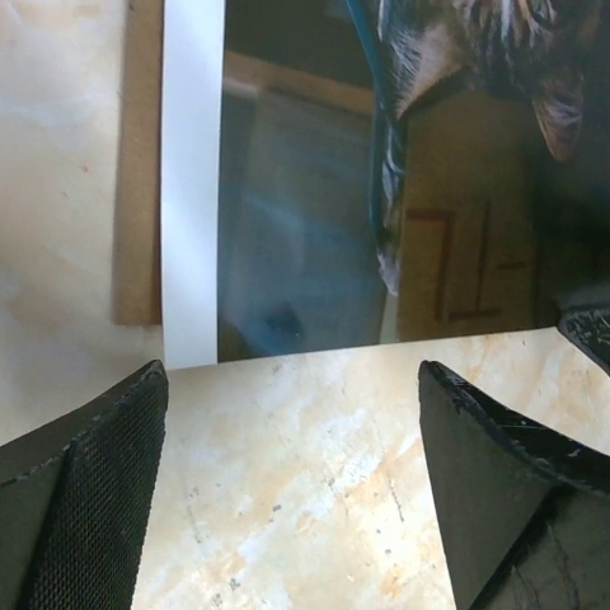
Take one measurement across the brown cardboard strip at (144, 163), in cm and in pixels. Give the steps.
Actual span ≈ 1.0 cm
Edges: (118, 163), (160, 163)
Apparent span = 160 - 118 = 42 px
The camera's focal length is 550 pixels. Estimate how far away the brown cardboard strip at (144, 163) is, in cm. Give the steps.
Depth = focal length × actual span / apparent span = 550 × 1.0 / 42 = 13.1 cm
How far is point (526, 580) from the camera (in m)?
0.080
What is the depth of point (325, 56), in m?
0.160
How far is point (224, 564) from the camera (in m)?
0.179
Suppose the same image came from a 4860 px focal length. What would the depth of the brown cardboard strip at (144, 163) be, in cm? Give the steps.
Depth = focal length × actual span / apparent span = 4860 × 1.0 / 42 = 115.7 cm
